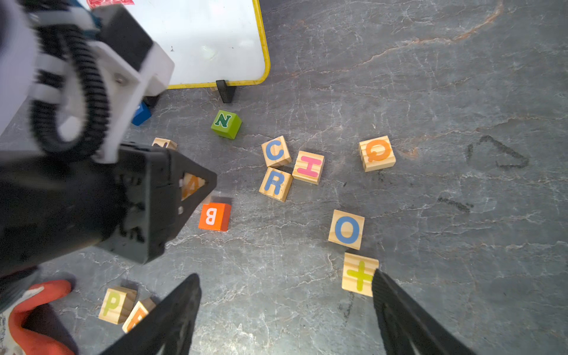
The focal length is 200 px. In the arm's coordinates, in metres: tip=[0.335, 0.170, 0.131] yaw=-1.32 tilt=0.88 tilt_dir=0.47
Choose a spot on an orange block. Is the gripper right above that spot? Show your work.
Orange block: at (216, 212)
Spot straight below the gripper: (314, 273)
Error right in the picture ≈ -0.109 m
Error up in the picture ≈ 0.058 m
Picture right, in the arm's axes = (cos(yaw), sin(yaw)) = (cos(-1.32), sin(-1.32)) = (0.248, -0.969)
Picture up, in the arm's axes = (-sin(yaw), cos(yaw)) = (0.969, 0.248)
Move = error right × picture right + error up × picture up = -0.109 × (0.248, -0.969) + 0.058 × (0.969, 0.248) = (0.029, 0.120) m
New position = tip + move = (0.335, 0.170) + (0.029, 0.120) = (0.364, 0.290) m
Distance to move = √(0.029² + 0.120²) = 0.123 m
Lined up (within 0.02 m)? 0.123 ≥ 0.02, so no
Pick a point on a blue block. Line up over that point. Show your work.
Blue block: at (143, 114)
Spot straight below the gripper: (314, 273)
Error right in the picture ≈ -0.266 m
Error up in the picture ≈ 0.214 m
Picture right, in the arm's axes = (cos(yaw), sin(yaw)) = (cos(-1.32), sin(-1.32)) = (0.248, -0.969)
Picture up, in the arm's axes = (-sin(yaw), cos(yaw)) = (0.969, 0.248)
Move = error right × picture right + error up × picture up = -0.266 × (0.248, -0.969) + 0.214 × (0.969, 0.248) = (0.141, 0.311) m
New position = tip + move = (0.335, 0.170) + (0.141, 0.311) = (0.476, 0.481) m
Distance to move = √(0.141² + 0.311²) = 0.341 m
Lined up to begin with (within 0.02 m)? 0.341 ≥ 0.02, so no
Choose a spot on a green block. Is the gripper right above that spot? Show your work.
Green block: at (225, 126)
Spot straight below the gripper: (314, 273)
Error right in the picture ≈ -0.107 m
Error up in the picture ≈ 0.164 m
Picture right, in the arm's axes = (cos(yaw), sin(yaw)) = (cos(-1.32), sin(-1.32)) = (0.248, -0.969)
Picture up, in the arm's axes = (-sin(yaw), cos(yaw)) = (0.969, 0.248)
Move = error right × picture right + error up × picture up = -0.107 × (0.248, -0.969) + 0.164 × (0.969, 0.248) = (0.132, 0.144) m
New position = tip + move = (0.335, 0.170) + (0.132, 0.144) = (0.467, 0.314) m
Distance to move = √(0.132² + 0.144²) = 0.195 m
Lined up (within 0.02 m)? 0.195 ≥ 0.02, so no
